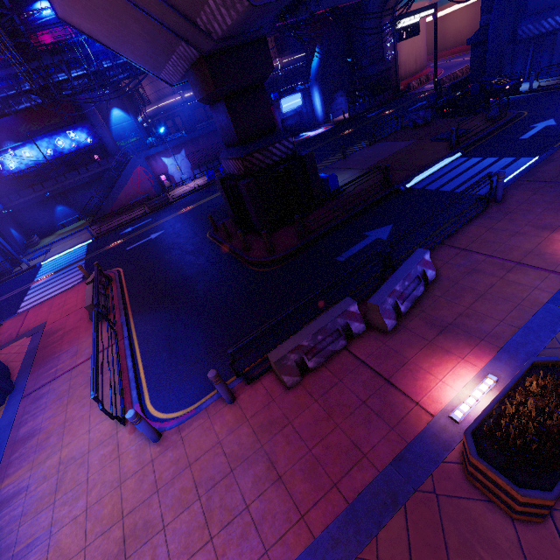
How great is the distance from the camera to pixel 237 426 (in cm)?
609

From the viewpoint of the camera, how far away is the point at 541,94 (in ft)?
63.4

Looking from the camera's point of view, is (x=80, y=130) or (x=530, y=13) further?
(x=80, y=130)

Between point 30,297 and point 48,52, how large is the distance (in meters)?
17.0

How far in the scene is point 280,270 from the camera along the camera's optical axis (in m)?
11.1

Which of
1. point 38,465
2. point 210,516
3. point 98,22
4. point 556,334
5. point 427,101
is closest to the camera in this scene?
point 210,516

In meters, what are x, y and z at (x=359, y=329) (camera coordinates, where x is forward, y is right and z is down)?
(7.00, 1.98, 1.24)

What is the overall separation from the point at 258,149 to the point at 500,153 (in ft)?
38.4

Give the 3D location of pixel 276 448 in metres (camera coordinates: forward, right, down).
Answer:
(5.46, -0.06, 3.28)

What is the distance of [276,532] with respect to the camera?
4418 mm

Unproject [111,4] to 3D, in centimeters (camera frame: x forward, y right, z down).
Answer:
(959, -577, -942)

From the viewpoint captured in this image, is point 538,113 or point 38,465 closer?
point 38,465

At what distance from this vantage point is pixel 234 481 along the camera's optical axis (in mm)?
5207

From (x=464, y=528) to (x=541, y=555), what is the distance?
0.80 metres

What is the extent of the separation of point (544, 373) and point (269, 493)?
483 cm

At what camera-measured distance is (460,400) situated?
201 inches

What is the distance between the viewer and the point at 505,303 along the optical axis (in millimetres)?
6508

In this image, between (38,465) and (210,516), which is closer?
(210,516)

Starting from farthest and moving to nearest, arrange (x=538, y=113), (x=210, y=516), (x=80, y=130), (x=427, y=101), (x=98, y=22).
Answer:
(x=80, y=130) → (x=427, y=101) → (x=538, y=113) → (x=98, y=22) → (x=210, y=516)

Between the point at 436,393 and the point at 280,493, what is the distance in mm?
3387

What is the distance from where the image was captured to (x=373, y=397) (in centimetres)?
568

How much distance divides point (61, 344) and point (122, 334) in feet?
10.2

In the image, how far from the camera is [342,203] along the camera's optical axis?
14172 mm
